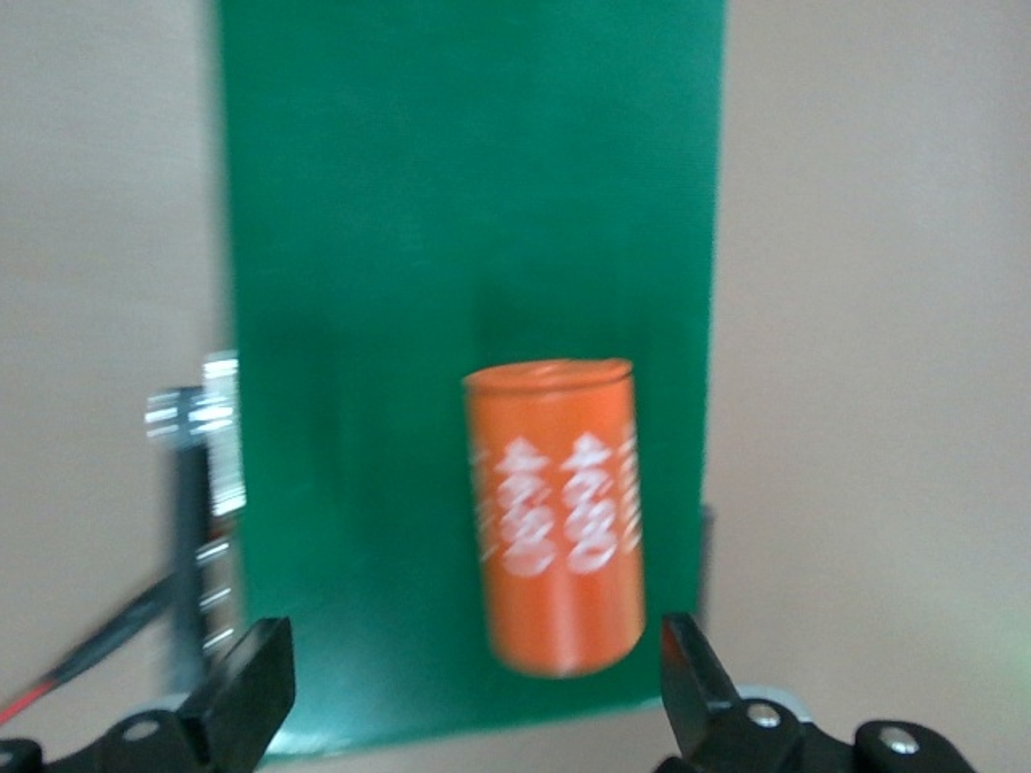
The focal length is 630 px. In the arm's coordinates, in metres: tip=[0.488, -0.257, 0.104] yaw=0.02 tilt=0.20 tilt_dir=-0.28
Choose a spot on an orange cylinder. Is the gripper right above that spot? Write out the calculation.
Orange cylinder: at (553, 435)
Spot straight below the gripper: (467, 573)
Error right in the picture ≈ 0.020 m
Error up in the picture ≈ 0.052 m
Picture right, in the arm's axes = (cos(yaw), sin(yaw)) = (cos(0.02), sin(0.02)) = (1.000, 0.020)
Picture up, in the arm's axes = (-sin(yaw), cos(yaw)) = (-0.020, 1.000)
Move = error right * picture right + error up * picture up = 0.020 * (1.000, 0.020) + 0.052 * (-0.020, 1.000) = (0.019, 0.052) m
Target = tip + move = (0.488, -0.257) + (0.019, 0.052) = (0.507, -0.205) m
Distance to move = sqrt(0.019^2 + 0.052^2) = 0.055 m
Lined up (within 0.02 m)? 0.055 >= 0.02, so no
